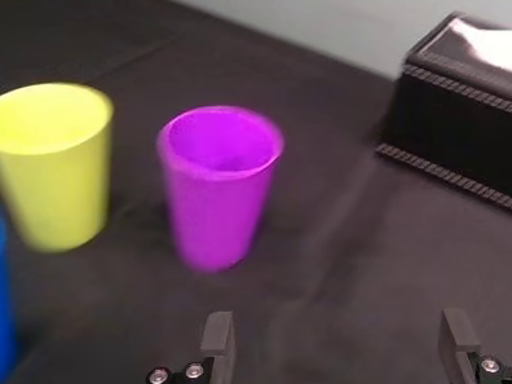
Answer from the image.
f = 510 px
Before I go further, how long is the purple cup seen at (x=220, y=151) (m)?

0.094

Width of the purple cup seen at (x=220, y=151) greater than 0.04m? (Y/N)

Y

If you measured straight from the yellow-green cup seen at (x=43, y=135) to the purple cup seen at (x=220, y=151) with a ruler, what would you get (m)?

0.105

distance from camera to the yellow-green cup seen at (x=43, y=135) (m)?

0.301

